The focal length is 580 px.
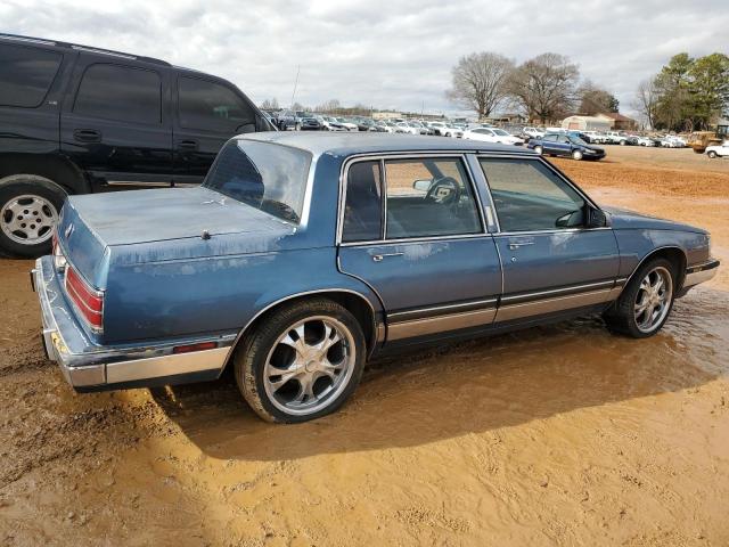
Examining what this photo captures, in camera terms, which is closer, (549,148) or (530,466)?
(530,466)

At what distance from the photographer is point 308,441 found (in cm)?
301

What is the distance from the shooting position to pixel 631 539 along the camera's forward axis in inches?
99.8

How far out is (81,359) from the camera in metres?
2.52

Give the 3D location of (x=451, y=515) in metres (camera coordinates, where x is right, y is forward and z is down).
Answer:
(0.39, 2.58, 1.07)

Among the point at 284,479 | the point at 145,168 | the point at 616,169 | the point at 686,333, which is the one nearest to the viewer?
the point at 284,479

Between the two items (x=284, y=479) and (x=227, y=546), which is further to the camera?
(x=284, y=479)

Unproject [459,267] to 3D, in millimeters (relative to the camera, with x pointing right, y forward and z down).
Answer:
(563, 3449, -37)

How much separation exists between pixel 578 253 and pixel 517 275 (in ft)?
1.95

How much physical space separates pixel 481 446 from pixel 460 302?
848mm

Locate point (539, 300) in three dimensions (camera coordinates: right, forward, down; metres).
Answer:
(1.17, 3.91, 0.18)

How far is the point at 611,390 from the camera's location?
12.7 feet

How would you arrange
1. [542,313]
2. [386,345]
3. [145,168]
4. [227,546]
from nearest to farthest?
[227,546], [386,345], [542,313], [145,168]

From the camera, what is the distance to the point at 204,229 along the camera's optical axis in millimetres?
2908

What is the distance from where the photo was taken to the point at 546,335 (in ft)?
15.6

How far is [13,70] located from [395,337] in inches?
178

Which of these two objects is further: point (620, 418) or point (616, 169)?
point (616, 169)

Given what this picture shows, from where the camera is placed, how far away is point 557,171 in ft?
13.8

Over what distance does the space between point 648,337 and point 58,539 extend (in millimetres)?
4396

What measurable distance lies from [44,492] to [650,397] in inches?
138

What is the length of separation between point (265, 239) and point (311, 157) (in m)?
0.62

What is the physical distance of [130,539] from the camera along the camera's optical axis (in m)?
2.30

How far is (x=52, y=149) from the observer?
5.53 m
